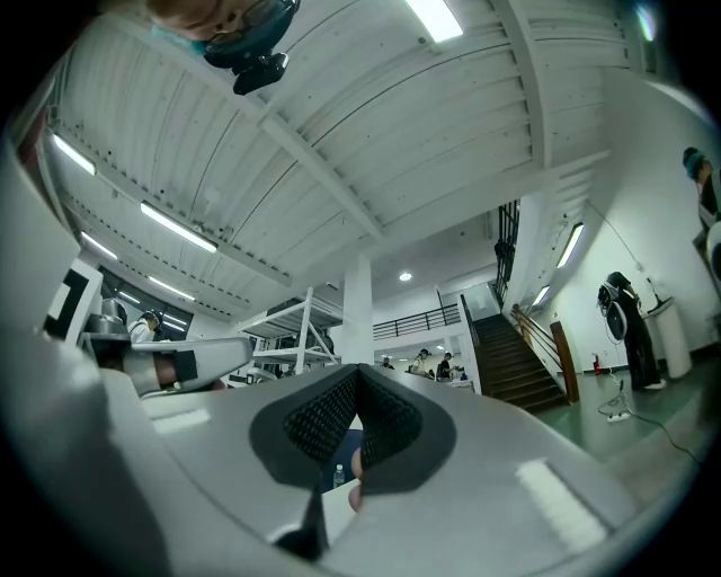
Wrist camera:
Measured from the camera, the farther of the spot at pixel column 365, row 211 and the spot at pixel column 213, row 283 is the spot at pixel column 213, row 283.
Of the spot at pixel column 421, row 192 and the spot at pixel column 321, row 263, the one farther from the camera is the spot at pixel column 321, row 263.
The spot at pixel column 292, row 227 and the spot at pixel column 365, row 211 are 102 cm apart.
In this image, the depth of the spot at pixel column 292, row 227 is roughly 214 cm.
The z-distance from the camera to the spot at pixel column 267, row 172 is 149 cm.
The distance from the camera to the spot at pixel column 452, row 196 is 172 cm.
